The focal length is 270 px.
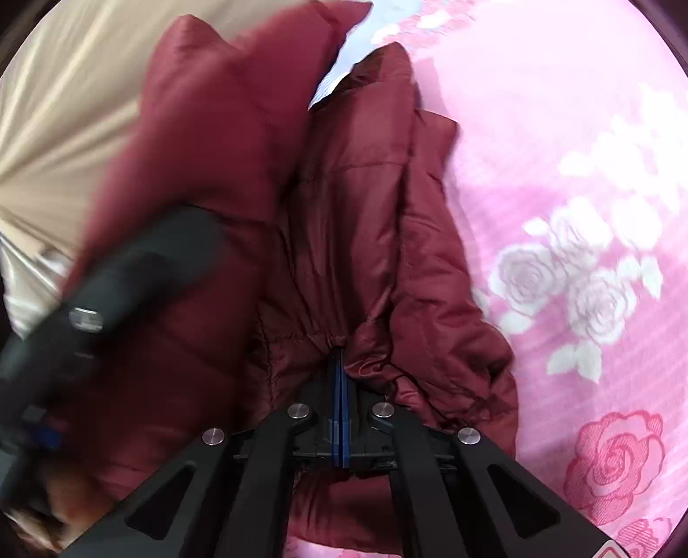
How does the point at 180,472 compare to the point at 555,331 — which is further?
the point at 555,331

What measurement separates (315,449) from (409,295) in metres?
0.061

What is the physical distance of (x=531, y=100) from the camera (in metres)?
0.117

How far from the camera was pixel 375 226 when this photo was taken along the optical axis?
9.9 cm

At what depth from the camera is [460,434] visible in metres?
0.066

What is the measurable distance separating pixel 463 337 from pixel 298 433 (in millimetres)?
62

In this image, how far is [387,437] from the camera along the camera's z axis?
71 mm

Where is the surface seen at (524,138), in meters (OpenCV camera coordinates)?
(0.107, -0.086, 0.120)

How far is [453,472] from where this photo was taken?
59 mm

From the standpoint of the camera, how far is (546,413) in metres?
0.078

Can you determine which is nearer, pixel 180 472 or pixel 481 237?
pixel 180 472

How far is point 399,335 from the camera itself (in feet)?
0.308

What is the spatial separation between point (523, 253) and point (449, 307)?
0.057m

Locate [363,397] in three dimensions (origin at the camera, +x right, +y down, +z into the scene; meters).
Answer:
(0.007, 0.041, 0.088)

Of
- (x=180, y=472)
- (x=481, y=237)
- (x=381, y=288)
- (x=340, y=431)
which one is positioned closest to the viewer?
(x=180, y=472)

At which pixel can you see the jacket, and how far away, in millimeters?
(351, 206), 106 millimeters

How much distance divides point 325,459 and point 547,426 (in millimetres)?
89

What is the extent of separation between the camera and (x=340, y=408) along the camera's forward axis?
0.082 metres
